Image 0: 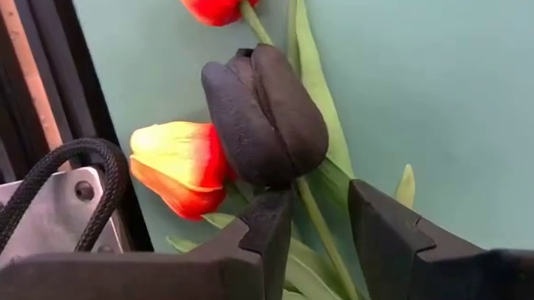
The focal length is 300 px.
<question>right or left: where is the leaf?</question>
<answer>right</answer>
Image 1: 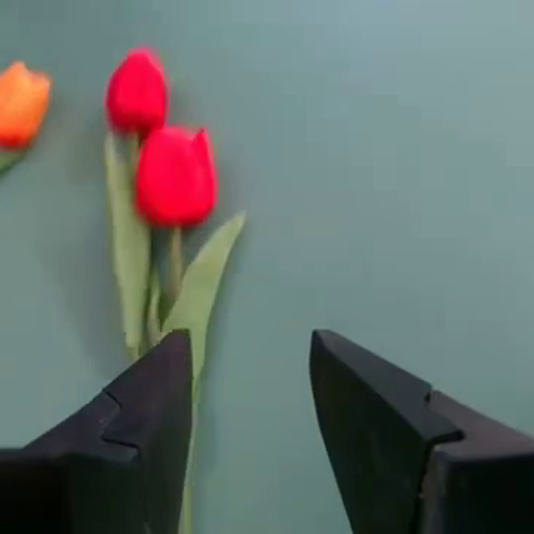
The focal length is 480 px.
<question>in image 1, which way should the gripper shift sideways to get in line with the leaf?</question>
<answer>left</answer>
